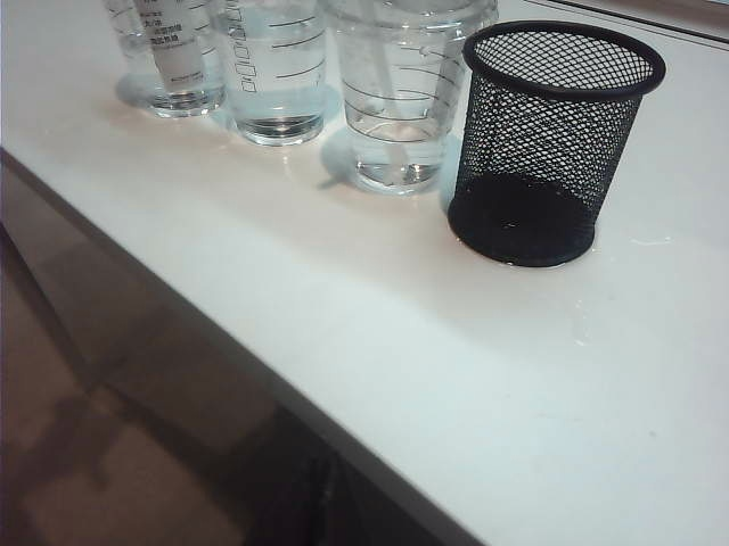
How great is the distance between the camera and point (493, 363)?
0.232m

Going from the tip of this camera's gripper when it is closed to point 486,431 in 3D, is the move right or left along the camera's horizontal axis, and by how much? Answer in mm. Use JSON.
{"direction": "right", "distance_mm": 55}

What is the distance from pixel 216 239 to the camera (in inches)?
11.52

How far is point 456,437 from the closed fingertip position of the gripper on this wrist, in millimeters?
122

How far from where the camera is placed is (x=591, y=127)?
23.1 cm

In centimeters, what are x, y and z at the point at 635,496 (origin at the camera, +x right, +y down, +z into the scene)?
(9.6, 8.2, 19.0)

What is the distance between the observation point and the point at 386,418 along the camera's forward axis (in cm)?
21.2

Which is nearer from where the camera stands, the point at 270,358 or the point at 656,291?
the point at 270,358

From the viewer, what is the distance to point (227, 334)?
0.244 meters

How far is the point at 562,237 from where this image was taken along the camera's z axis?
0.274 metres

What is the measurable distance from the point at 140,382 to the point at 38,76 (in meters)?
0.809

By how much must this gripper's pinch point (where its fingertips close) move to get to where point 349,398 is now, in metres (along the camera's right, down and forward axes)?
(0.000, 0.017, 0.123)

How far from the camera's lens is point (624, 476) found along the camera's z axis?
19.5 centimetres

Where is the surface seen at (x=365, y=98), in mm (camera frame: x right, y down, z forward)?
(-3, -95, 283)

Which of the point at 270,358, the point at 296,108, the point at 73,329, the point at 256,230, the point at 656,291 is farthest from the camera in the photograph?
the point at 73,329

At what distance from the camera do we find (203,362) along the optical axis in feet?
3.777

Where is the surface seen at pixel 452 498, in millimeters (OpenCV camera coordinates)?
(30, 83, 189)

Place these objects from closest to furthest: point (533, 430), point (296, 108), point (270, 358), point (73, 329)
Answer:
point (533, 430)
point (270, 358)
point (296, 108)
point (73, 329)

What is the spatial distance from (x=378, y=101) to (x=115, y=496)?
3.107 feet

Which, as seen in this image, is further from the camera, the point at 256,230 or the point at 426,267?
the point at 256,230

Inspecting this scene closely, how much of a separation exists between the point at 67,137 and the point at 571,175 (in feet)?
1.115

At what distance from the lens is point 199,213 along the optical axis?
310 millimetres

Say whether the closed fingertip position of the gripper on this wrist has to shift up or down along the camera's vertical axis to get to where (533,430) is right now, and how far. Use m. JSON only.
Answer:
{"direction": "down", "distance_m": 0.027}

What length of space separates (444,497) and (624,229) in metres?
0.196

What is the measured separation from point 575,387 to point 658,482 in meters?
0.046

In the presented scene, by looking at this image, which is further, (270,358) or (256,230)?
(256,230)

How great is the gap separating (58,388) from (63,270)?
381 mm
